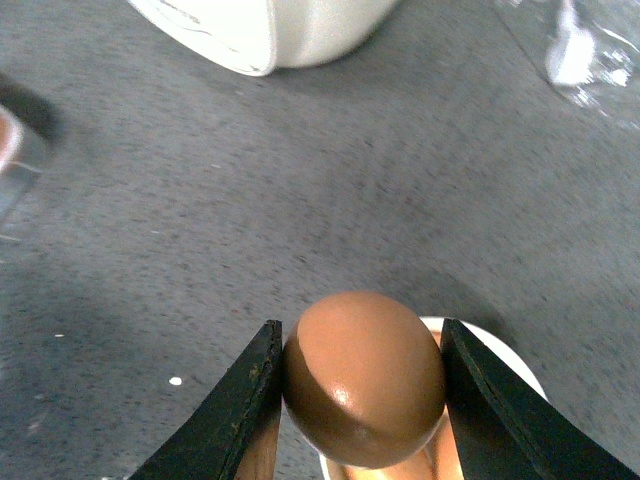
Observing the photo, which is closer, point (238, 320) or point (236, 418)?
point (236, 418)

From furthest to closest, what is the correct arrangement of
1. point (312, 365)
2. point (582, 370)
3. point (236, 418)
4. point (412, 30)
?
1. point (412, 30)
2. point (582, 370)
3. point (312, 365)
4. point (236, 418)

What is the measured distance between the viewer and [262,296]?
257 millimetres

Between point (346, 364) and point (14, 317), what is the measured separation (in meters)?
0.276

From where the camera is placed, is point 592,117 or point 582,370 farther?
point 592,117

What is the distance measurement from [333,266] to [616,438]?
0.191 meters

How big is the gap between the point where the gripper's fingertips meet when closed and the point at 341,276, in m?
0.157

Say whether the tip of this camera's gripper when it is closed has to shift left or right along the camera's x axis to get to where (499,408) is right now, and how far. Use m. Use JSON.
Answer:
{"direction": "right", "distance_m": 0.024}

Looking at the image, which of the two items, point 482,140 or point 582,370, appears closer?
point 582,370

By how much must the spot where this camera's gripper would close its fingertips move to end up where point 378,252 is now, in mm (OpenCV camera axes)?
(30, -18, 160)

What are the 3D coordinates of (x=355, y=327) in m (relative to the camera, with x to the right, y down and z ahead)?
(0.008, 0.019, 0.089)

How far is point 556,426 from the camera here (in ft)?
0.216

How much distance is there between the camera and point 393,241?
0.857ft

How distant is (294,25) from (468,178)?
148 millimetres

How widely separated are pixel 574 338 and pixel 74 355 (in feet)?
1.029

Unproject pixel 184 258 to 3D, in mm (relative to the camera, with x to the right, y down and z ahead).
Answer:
(-91, 9, 267)

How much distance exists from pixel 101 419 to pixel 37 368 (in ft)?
0.183

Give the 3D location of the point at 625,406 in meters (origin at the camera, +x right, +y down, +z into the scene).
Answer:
(0.177, 0.094, 0.230)

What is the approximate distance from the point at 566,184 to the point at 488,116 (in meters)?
0.071

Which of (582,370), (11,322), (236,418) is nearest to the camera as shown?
(236,418)

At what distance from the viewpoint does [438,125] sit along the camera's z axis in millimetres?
282

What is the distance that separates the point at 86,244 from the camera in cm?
27.3

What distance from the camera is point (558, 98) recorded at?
0.933 feet

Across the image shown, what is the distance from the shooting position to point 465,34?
0.301m

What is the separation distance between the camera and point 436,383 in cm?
8.8

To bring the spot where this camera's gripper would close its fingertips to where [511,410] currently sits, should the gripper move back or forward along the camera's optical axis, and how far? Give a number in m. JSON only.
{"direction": "back", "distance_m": 0.031}

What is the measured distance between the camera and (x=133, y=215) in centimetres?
27.7
